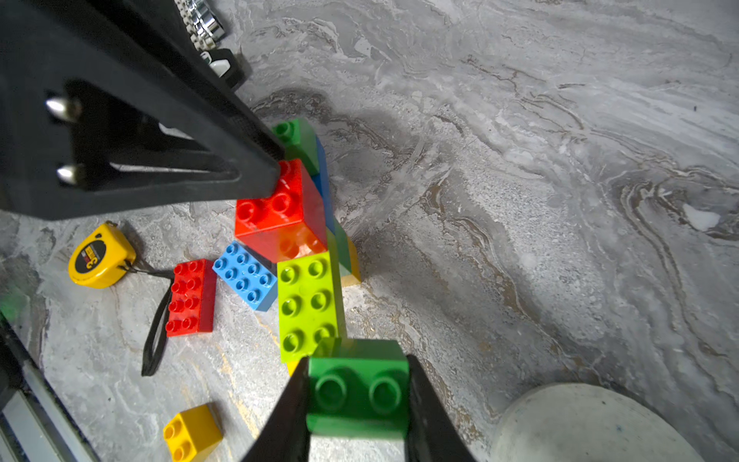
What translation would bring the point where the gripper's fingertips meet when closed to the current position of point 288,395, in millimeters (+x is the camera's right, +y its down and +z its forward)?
(-21, -5, -20)

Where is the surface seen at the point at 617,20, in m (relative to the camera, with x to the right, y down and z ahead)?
(0.275, -0.202, 0.274)

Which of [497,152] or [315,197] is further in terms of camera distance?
[497,152]

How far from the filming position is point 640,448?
15.6 cm

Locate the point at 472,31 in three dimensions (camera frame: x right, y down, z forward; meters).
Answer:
(0.137, -0.216, 0.309)

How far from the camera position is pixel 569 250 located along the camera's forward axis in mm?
209

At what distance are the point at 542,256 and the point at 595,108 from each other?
0.498 feet

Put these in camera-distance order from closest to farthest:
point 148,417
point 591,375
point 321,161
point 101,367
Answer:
point 321,161 < point 591,375 < point 148,417 < point 101,367

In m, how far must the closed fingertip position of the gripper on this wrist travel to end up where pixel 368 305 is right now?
0.13

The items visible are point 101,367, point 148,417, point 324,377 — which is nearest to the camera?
point 324,377

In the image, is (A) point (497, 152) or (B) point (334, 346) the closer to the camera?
(B) point (334, 346)

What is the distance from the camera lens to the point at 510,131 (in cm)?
25.5

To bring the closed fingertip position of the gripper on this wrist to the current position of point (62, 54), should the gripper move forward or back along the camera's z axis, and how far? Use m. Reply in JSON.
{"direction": "back", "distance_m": 0.028}

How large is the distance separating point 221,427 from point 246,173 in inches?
8.60

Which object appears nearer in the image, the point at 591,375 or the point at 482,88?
the point at 591,375

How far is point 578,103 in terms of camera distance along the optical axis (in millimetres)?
251

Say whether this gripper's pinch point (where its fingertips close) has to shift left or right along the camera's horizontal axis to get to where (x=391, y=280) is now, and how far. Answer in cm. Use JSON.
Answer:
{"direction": "right", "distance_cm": 2.9}

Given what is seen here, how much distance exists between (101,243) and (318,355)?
32.3 cm

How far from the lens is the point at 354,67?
0.33 meters

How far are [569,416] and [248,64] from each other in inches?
19.08

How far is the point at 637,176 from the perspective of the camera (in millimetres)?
218

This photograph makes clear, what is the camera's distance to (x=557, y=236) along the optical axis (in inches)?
8.44

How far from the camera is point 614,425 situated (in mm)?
162

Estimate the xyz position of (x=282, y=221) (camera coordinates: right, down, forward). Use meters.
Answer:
(-0.032, -0.002, 0.111)

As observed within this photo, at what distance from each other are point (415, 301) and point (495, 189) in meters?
0.12

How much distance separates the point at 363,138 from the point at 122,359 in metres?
0.32

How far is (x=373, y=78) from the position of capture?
0.32 metres
